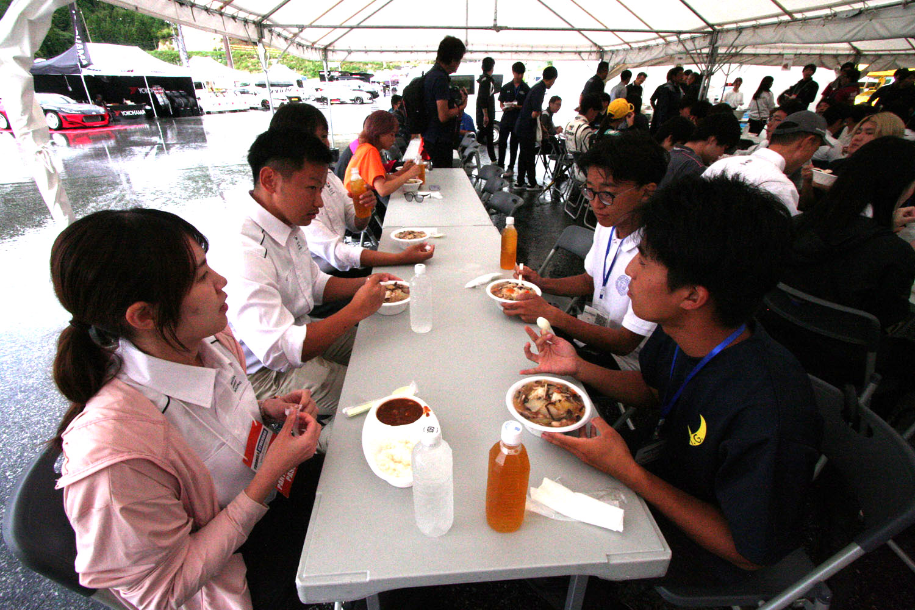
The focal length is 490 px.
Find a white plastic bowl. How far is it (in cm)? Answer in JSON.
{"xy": [541, 428], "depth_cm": 96.7}
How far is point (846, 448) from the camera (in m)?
0.998
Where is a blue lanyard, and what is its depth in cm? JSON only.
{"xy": [695, 369], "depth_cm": 96.8}
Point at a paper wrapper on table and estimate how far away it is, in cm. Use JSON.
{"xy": [577, 505], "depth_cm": 86.7}
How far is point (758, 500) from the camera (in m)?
0.792
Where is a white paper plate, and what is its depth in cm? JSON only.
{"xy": [393, 434], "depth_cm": 96.6}
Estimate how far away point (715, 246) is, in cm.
86.3
